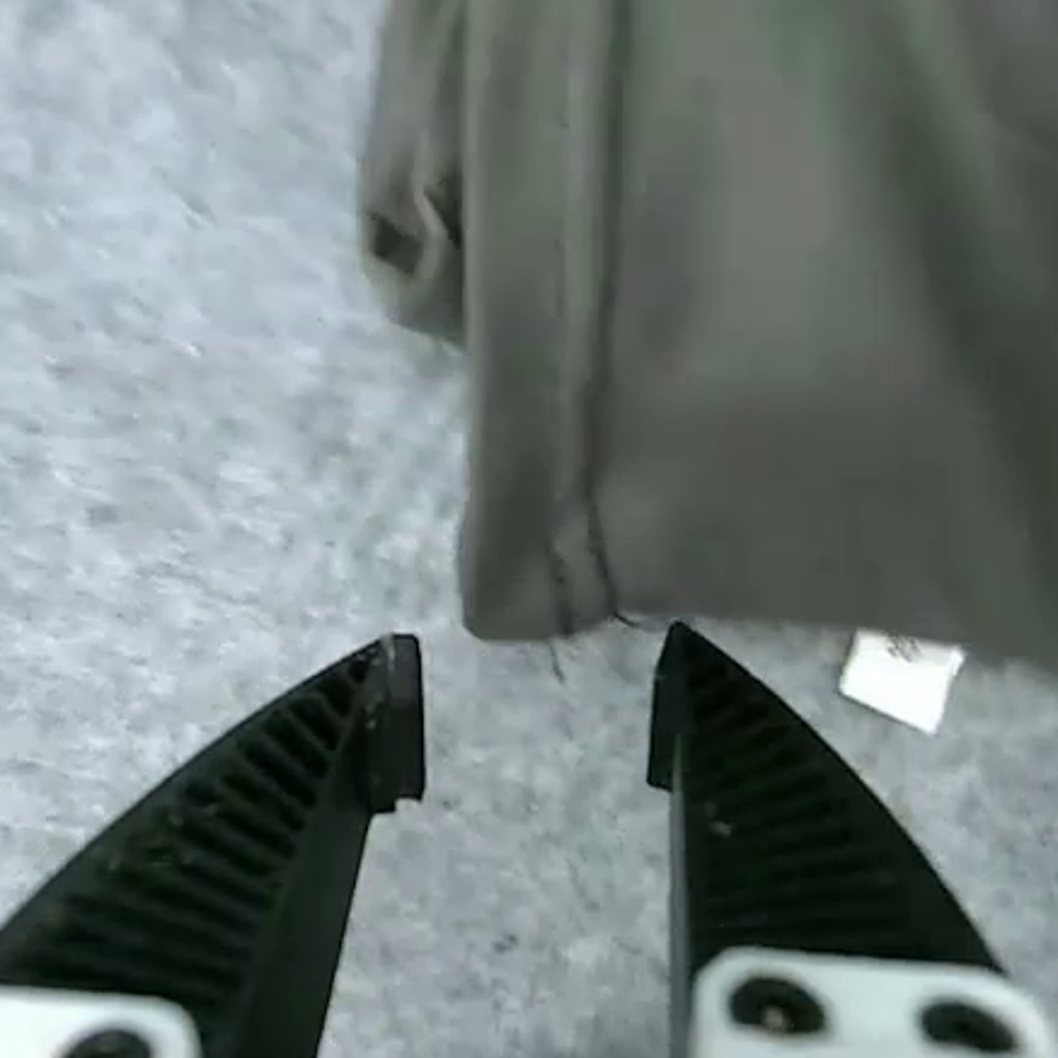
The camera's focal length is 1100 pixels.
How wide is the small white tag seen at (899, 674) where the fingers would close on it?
17 millimetres

